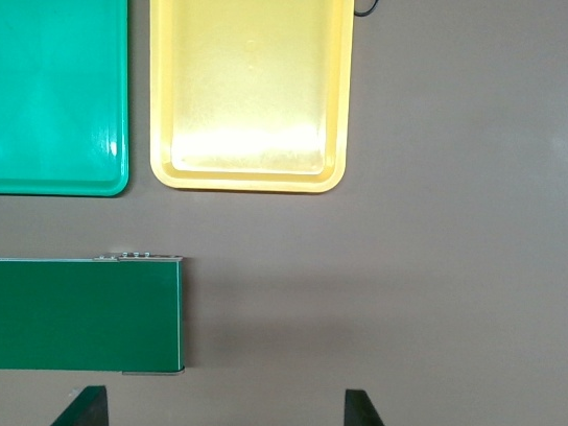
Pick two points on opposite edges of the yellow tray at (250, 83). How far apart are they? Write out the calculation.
Real size ≈ 26.3 cm
Opposite edges: (151, 96), (348, 96)
Size in the image = 348 − 151 = 197 px
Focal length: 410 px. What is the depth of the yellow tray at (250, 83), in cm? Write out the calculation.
Distance = focal length × real size / size in the image = 410 × 26.3 / 197 = 54.7 cm
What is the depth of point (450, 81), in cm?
55.8
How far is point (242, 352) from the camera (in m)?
0.609
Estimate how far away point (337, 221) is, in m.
0.583
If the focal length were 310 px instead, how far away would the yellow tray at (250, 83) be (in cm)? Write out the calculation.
Distance = focal length × real size / size in the image = 310 × 26.3 / 197 = 41.4 cm
